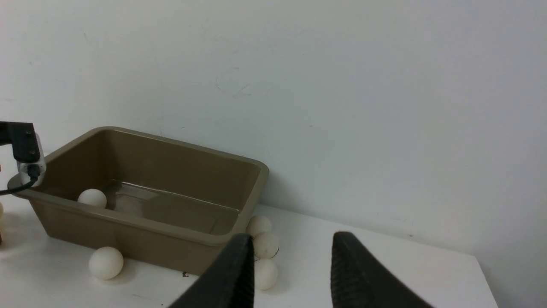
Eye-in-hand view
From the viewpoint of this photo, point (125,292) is 487 mm away.
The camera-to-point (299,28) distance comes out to 559 mm.
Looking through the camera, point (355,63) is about 570 mm away.
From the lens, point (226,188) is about 672 mm away.
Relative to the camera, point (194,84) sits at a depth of 628 mm.
